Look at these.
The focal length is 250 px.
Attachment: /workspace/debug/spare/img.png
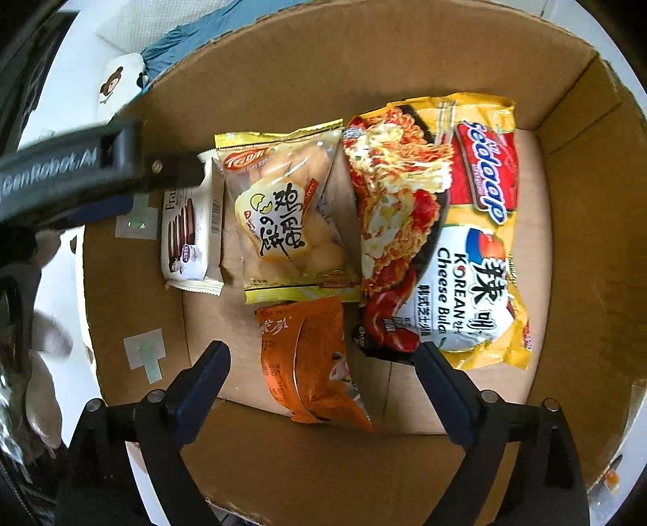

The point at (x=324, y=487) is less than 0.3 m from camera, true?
Yep.
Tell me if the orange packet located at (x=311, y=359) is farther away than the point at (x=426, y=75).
Yep.
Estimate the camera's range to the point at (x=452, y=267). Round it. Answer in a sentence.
Along the camera's viewing axis, the point at (x=452, y=267) is 0.11 m out.
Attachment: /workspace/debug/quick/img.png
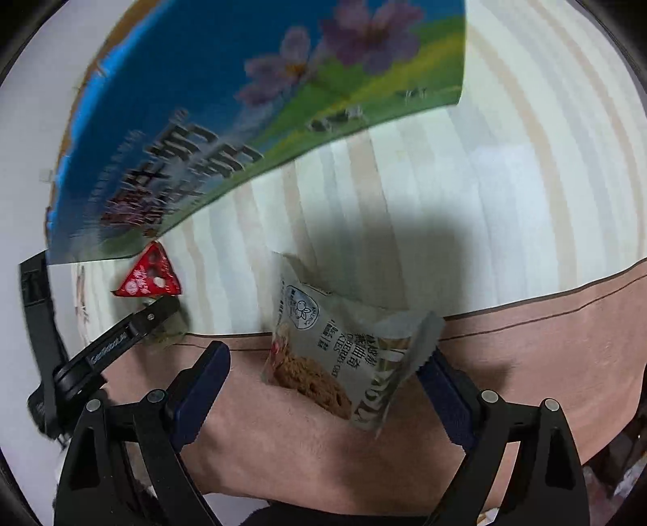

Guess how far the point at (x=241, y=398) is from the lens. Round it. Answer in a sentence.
From the lens, the point at (x=241, y=398) is about 0.18 m away.
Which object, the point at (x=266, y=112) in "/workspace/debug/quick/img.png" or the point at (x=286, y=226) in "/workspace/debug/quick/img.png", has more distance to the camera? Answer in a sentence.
Of the point at (x=266, y=112) in "/workspace/debug/quick/img.png" and the point at (x=286, y=226) in "/workspace/debug/quick/img.png", the one farther from the camera is the point at (x=286, y=226) in "/workspace/debug/quick/img.png".
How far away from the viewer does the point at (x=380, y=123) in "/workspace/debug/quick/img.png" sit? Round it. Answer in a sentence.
The point at (x=380, y=123) in "/workspace/debug/quick/img.png" sits 0.11 m from the camera.
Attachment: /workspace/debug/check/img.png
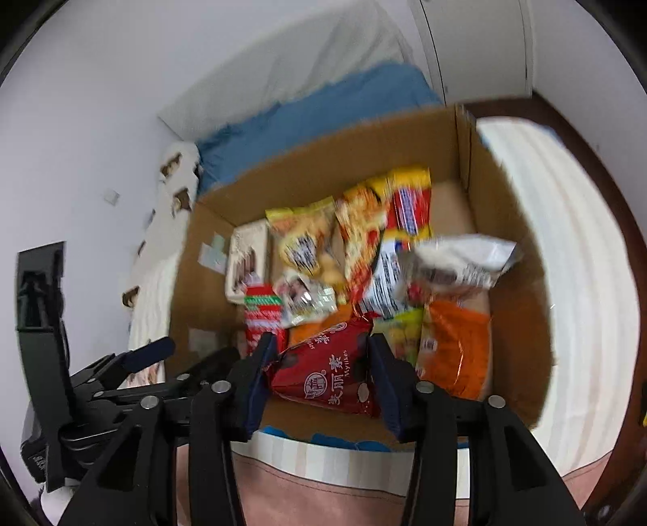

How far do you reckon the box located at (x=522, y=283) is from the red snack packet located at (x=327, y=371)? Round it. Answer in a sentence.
The actual distance between the box located at (x=522, y=283) and the red snack packet located at (x=327, y=371) is close to 0.14 m.
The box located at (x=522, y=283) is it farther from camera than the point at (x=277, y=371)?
Yep.
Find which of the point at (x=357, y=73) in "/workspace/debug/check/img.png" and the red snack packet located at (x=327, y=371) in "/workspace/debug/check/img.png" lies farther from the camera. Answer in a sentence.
Given the point at (x=357, y=73) in "/workspace/debug/check/img.png" and the red snack packet located at (x=327, y=371) in "/workspace/debug/check/img.png", the farther one from the lens is the point at (x=357, y=73) in "/workspace/debug/check/img.png".
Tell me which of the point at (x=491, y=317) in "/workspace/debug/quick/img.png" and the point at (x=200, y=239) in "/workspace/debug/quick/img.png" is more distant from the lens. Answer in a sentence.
Between the point at (x=491, y=317) in "/workspace/debug/quick/img.png" and the point at (x=200, y=239) in "/workspace/debug/quick/img.png", the greater distance from the camera belongs to the point at (x=200, y=239) in "/workspace/debug/quick/img.png".
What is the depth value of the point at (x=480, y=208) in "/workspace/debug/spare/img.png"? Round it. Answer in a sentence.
The point at (x=480, y=208) in "/workspace/debug/spare/img.png" is at a depth of 0.10 m.
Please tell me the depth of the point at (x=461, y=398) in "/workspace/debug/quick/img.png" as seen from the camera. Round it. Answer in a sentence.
The point at (x=461, y=398) in "/workspace/debug/quick/img.png" is at a depth of 0.07 m.
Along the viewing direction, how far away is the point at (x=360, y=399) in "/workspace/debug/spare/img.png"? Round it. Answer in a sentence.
Looking through the camera, the point at (x=360, y=399) in "/workspace/debug/spare/img.png" is about 0.15 m away.
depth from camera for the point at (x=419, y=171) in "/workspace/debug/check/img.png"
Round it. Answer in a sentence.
The camera's distance to the point at (x=419, y=171) in "/workspace/debug/check/img.png" comes out to 0.23 m.
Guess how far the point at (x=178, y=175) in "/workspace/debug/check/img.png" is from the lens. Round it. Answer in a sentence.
The scene depth at the point at (x=178, y=175) in "/workspace/debug/check/img.png" is 1.12 m.
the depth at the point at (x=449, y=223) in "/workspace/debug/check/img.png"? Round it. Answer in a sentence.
The distance between the lens and the point at (x=449, y=223) in "/workspace/debug/check/img.png" is 0.24 m.
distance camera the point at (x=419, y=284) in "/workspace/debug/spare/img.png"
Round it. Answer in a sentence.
The photo places the point at (x=419, y=284) in "/workspace/debug/spare/img.png" at a depth of 0.12 m.
